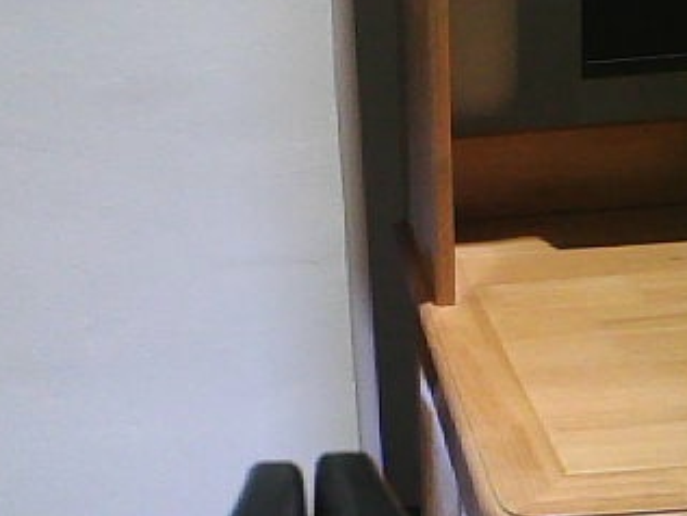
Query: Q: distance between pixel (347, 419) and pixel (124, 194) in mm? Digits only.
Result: 253
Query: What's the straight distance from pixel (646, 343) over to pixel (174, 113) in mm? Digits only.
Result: 368
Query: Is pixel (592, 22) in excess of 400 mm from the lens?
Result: Yes
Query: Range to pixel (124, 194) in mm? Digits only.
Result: 797
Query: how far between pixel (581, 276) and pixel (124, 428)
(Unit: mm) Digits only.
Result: 388
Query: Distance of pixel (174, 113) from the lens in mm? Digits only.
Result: 778
